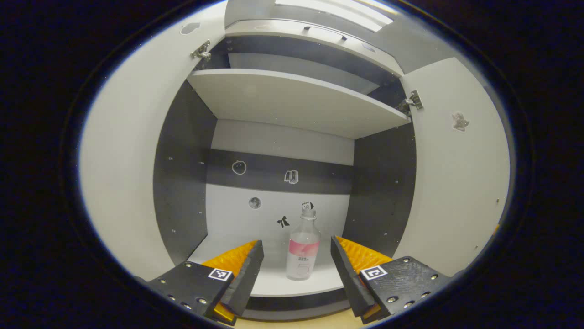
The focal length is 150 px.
camera-to-pixel (245, 219) distance: 30 cm.
real distance pixel (250, 237) to pixel (222, 149): 24 cm.
camera-to-pixel (222, 149) distance: 29 cm.
pixel (309, 126) distance from viewpoint: 30 cm.
pixel (250, 237) depth: 30 cm.
pixel (269, 159) z-depth: 31 cm.
more remote of pixel (223, 131) and pixel (335, 198): Pixel (335, 198).
